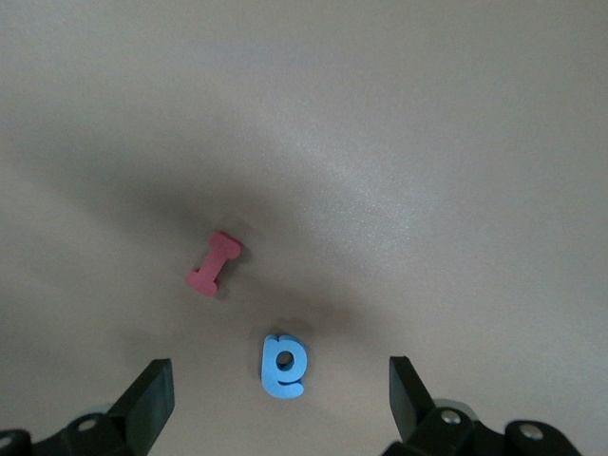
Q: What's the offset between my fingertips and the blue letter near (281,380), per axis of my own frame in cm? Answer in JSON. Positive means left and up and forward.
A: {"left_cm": 0.2, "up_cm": -2.3, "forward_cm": 2.7}
